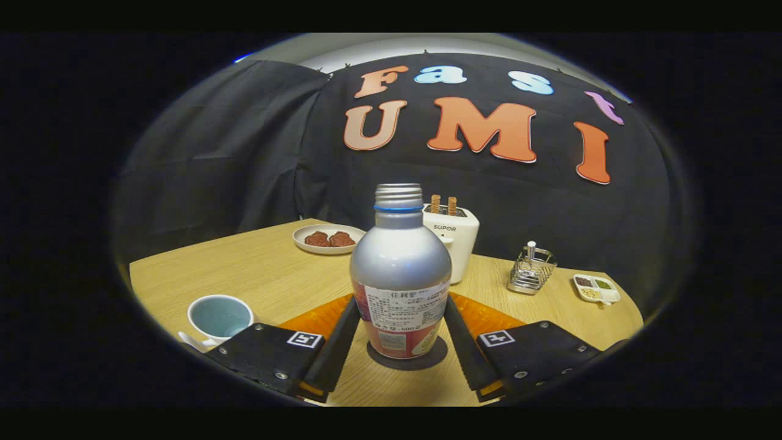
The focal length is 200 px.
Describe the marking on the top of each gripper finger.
A black-and-white square marker
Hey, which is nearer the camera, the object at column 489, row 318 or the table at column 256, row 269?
The object at column 489, row 318
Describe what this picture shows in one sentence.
A gripper is positioned around a silver bottle on a wooden table, with a cup, a plate of food, a toaster, a wire rack and a divided dish nearby, and colourful letters on a black curtain behind.
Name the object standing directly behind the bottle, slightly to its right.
A white toaster
